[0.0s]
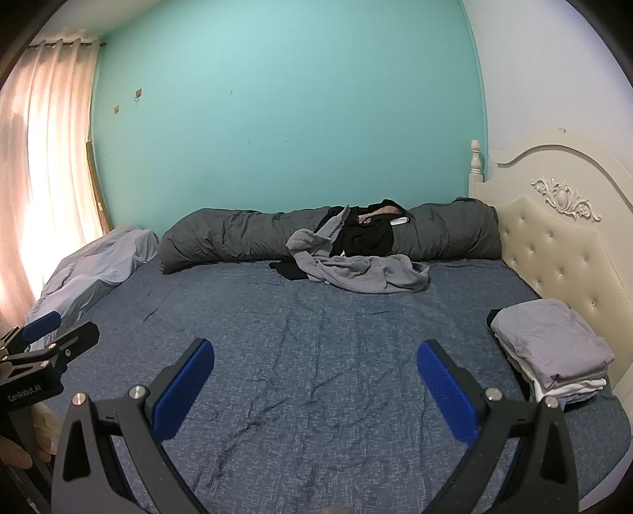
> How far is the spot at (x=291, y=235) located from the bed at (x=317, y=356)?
64.3 centimeters
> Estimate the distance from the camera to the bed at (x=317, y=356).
62.0 centimeters
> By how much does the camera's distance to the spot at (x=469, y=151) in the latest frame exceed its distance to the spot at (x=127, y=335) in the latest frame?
39.0 centimeters
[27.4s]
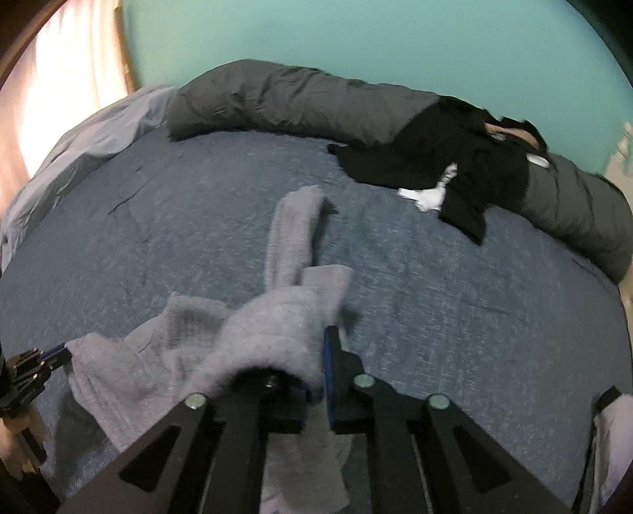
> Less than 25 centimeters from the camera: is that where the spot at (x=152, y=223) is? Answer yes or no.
No
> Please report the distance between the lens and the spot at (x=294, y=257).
32.0 centimeters
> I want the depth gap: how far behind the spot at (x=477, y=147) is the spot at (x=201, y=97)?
12.4 centimeters
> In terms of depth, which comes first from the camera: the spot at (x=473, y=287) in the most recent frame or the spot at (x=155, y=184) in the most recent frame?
The spot at (x=473, y=287) in the most recent frame
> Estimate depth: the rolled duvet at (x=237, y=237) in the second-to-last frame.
112.6 centimeters
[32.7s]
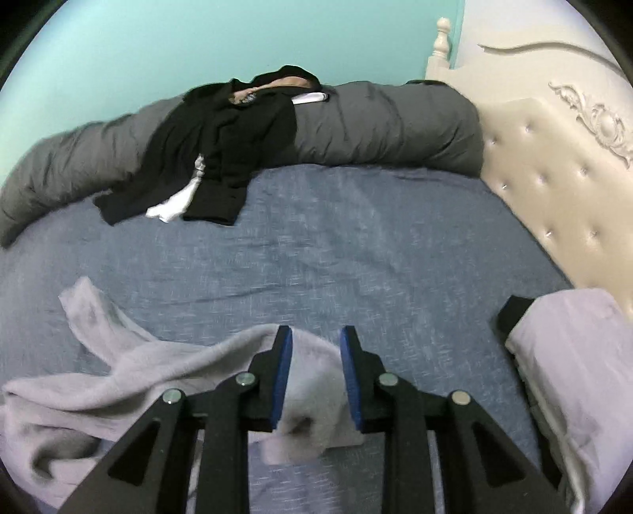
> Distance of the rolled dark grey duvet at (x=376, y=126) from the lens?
48.9 centimeters
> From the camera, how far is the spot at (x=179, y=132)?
44.5 centimeters
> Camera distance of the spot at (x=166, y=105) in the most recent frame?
47.2 centimeters
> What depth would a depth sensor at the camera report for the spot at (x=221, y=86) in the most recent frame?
46.1 centimeters
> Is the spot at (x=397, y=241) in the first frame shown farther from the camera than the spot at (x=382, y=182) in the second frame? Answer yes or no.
Yes
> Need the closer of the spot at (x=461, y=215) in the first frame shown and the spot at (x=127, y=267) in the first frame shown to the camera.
The spot at (x=461, y=215) in the first frame shown
